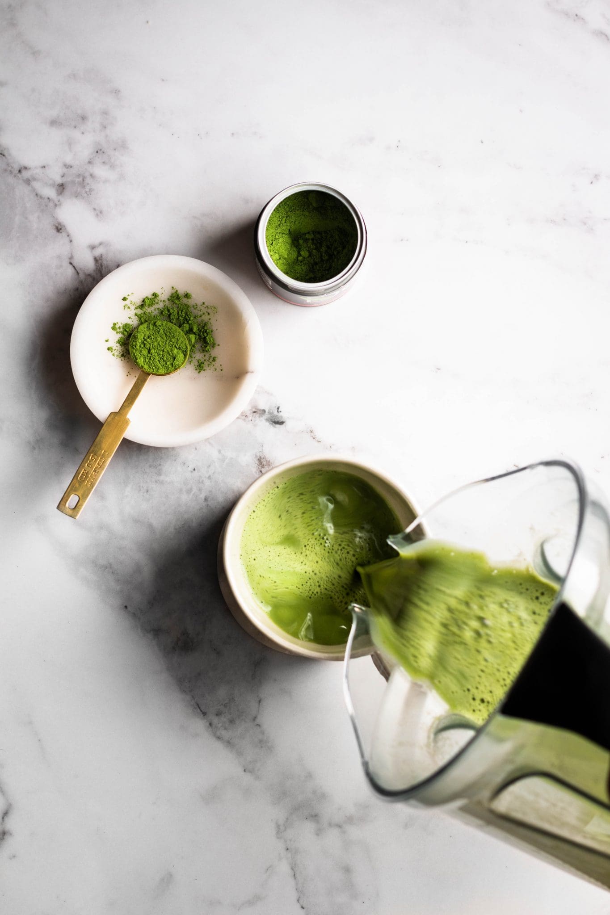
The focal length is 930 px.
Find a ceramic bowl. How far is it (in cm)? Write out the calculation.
Location: (238, 575)
Edges: (249, 633), (346, 458)
Size in pixels = sqrt((346 - 249)^2 + (633 - 458)^2) = 200 px
Physical size: about 10.5 cm
Distance from the camera = focal length * physical size / size in pixels = 930 * 10.5 / 200 = 48.8 cm
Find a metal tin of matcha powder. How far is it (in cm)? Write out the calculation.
Location: (309, 243)
Edges: (303, 304), (316, 183)
Size in pixels = sqrt((316 - 303)^2 + (304 - 183)^2) = 122 px
Physical size: about 6.9 cm
Distance from the camera = focal length * physical size / size in pixels = 930 * 6.9 / 122 = 52.6 cm
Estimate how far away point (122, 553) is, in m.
0.541
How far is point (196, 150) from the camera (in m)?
0.552
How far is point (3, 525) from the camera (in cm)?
54.0
